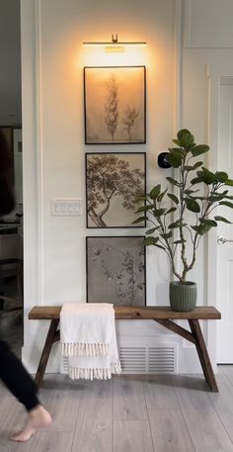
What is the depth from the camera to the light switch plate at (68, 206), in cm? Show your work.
Edges: (51, 207), (82, 207)
Real size parallel to the image plane: about 22.1 cm
Apparent size = 82 - 51 = 31 px
Focal length: about 410 px
Depth = focal length * real size / apparent size = 410 * 22.1 / 31 = 292.3 cm
